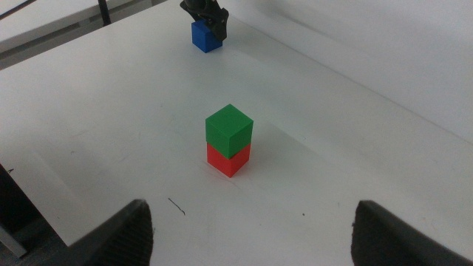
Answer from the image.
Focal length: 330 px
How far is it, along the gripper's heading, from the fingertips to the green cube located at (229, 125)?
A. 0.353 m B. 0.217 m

A

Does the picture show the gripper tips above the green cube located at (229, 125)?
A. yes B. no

B

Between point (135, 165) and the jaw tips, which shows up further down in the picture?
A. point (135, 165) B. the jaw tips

B

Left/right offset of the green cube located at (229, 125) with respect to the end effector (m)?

left by 0.018 m

